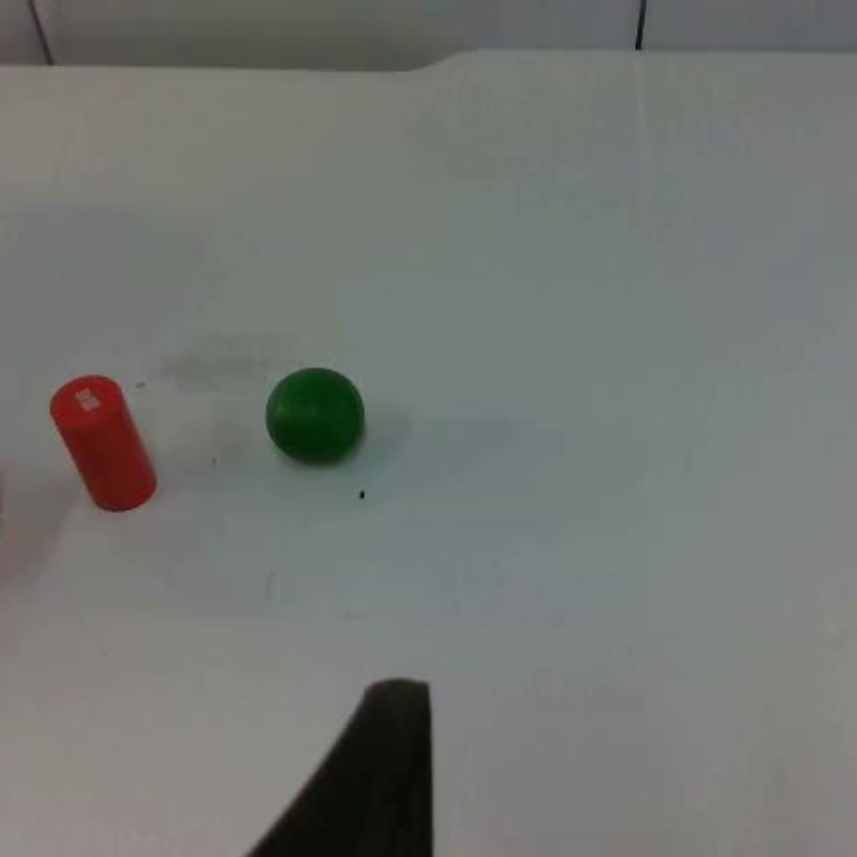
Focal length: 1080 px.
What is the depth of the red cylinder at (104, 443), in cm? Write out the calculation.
Physical span ~ 2.7 cm
Opposite edges: (73, 458), (135, 429)
Span in the image = sqrt((135 - 73)**2 + (458 - 429)**2) = 68 px
Distance = focal length * physical span / span in the image = 1080 * 2.7 / 68 = 42.9 cm
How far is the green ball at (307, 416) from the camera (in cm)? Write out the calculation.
Physical span ~ 4.2 cm
Opposite edges: (266, 416), (363, 416)
Span in the image = 363 - 266 = 97 px
Distance = focal length * physical span / span in the image = 1080 * 4.2 / 97 = 46.8 cm
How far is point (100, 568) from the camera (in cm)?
46.3
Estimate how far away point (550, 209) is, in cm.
62.5
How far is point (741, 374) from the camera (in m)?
0.539
